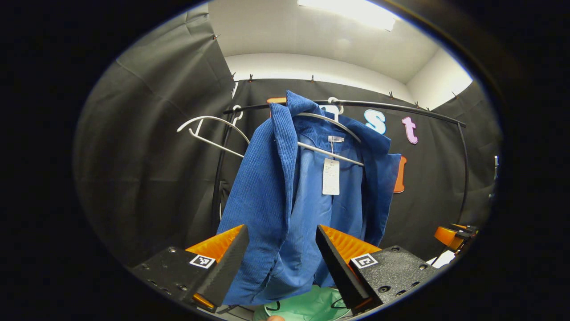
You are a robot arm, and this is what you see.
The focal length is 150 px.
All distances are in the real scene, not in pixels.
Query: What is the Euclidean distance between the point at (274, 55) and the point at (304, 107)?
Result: Straight line: 225.3 centimeters.
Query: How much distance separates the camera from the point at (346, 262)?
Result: Looks like 6.8 centimeters.
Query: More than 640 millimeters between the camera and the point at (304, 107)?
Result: nope
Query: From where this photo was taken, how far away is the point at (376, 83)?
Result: The point at (376, 83) sits about 162.6 centimeters away.
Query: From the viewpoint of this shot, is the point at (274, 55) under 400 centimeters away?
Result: yep
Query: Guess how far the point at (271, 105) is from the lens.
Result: The depth is 18.4 centimeters.
